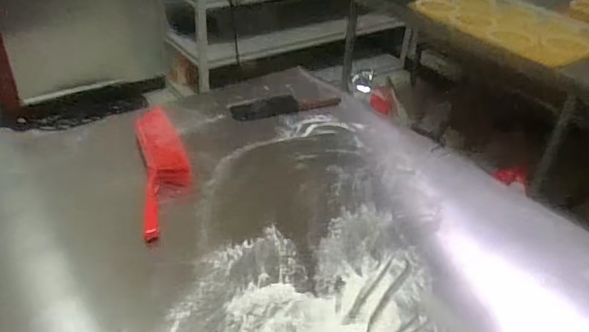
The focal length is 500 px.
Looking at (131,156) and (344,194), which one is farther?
(131,156)

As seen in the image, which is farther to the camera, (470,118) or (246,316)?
(470,118)

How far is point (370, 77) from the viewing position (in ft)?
8.657

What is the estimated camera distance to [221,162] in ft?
3.523

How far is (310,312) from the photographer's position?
76.9 centimetres

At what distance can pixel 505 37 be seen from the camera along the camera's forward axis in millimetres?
1962

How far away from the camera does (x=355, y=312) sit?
0.777m

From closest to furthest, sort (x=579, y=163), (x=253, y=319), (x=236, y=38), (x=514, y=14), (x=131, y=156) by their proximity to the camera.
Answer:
(x=253, y=319), (x=131, y=156), (x=579, y=163), (x=514, y=14), (x=236, y=38)

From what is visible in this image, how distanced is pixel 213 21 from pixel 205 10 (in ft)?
0.349

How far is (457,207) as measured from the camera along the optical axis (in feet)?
3.414

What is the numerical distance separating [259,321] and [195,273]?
0.481 feet

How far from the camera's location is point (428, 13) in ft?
7.091

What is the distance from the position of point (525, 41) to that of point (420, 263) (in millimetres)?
1408

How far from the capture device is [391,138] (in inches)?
48.30

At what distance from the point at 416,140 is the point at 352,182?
10.77 inches

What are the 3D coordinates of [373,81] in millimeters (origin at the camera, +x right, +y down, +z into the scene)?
(414, -447, 2652)

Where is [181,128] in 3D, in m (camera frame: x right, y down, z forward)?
(-0.265, -0.087, 1.181)

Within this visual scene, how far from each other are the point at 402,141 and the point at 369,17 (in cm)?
136.2

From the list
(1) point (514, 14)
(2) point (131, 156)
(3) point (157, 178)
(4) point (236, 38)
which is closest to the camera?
(3) point (157, 178)

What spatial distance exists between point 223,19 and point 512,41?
1473 mm

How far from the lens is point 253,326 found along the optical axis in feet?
2.449

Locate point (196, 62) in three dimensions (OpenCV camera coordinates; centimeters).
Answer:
(-55.6, -58.7, 285.2)

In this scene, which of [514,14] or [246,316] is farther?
[514,14]
